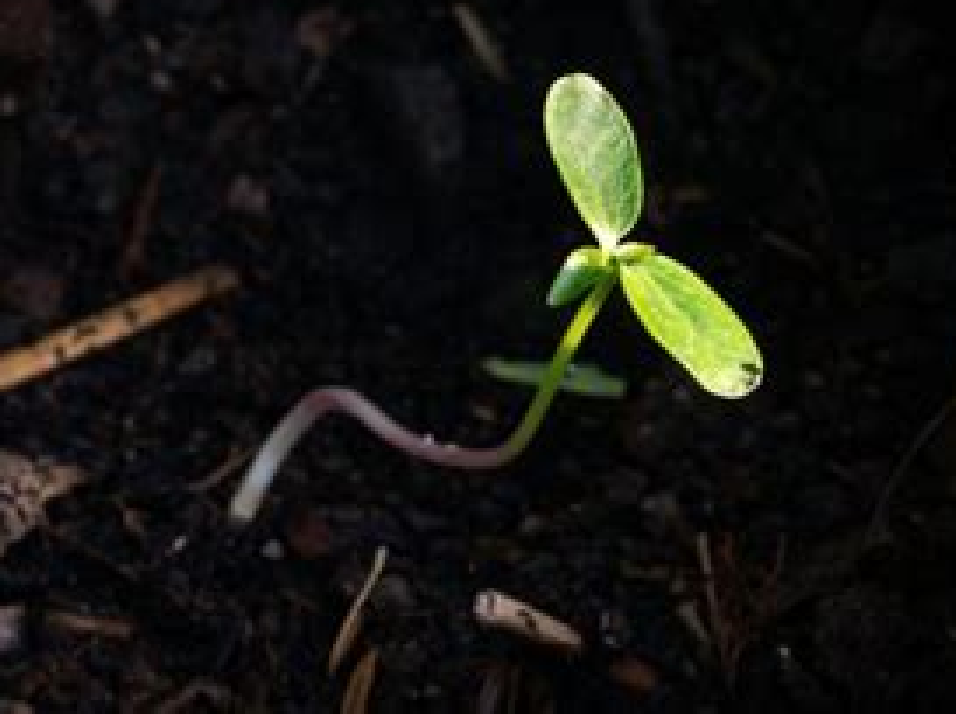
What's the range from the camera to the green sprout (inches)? 12.3in
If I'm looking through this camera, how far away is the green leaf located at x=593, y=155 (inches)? 12.2in
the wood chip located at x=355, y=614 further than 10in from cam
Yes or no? Yes
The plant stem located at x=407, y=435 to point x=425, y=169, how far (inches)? 1.6in
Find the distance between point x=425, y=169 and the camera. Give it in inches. 14.6in
